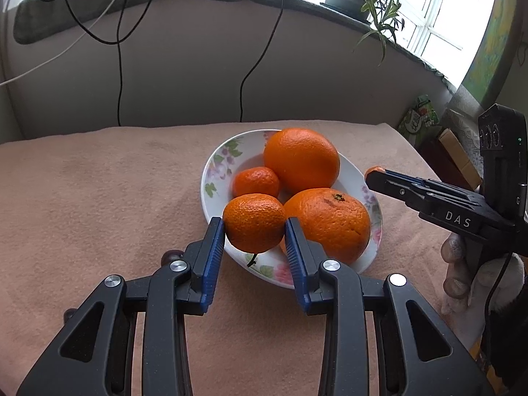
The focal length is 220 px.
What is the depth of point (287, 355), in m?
0.12
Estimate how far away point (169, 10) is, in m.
0.27
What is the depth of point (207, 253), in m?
0.09
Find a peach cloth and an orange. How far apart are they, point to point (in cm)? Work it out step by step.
Peach cloth: at (128, 180), depth ≈ 19.6 cm
Orange: at (304, 161), depth ≈ 19.5 cm
Offset in the image plane ≈ 17.0 cm
Depth offset = 19.6 - 19.5 = 0.1 cm
Total distance = √(offset in the image plane² + depth offset²) = √(17.0² + 0.1²) = 17.0 cm
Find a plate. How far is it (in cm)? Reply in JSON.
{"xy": [240, 152], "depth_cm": 22.9}
